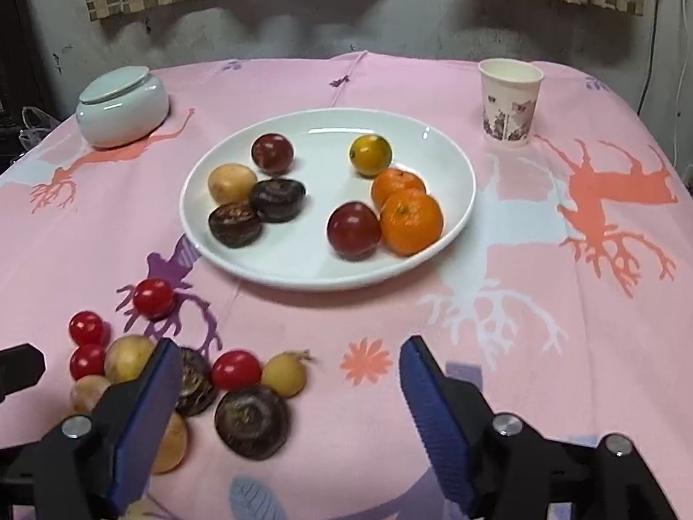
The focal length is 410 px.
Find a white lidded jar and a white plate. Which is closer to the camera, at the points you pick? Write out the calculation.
White lidded jar: at (123, 105), depth ~ 49.1 cm
White plate: at (451, 165), depth ~ 35.1 cm
Depths: 35.1 < 49.1
Closer: white plate
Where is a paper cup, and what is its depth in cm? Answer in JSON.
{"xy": [509, 103], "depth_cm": 35.8}
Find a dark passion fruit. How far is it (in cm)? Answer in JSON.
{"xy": [251, 421], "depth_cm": 20.7}
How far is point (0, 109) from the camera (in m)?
1.240
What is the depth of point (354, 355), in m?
0.252
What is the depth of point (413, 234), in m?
0.274
